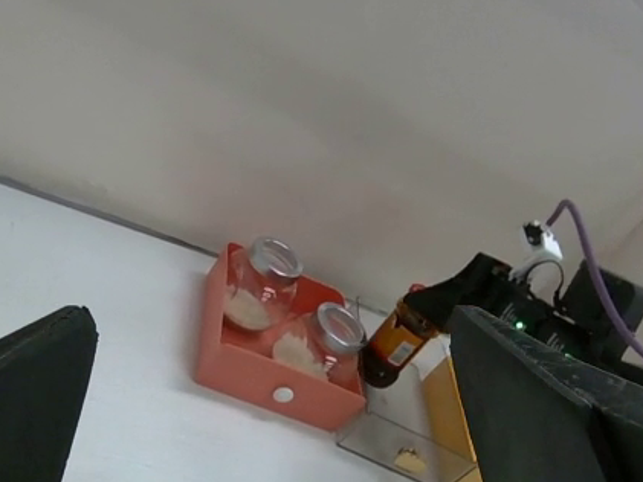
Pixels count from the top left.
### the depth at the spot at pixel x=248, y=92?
0.708 metres

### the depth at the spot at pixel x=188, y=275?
0.754 metres

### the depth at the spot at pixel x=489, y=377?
0.124 metres

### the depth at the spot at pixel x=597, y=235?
1.024 metres

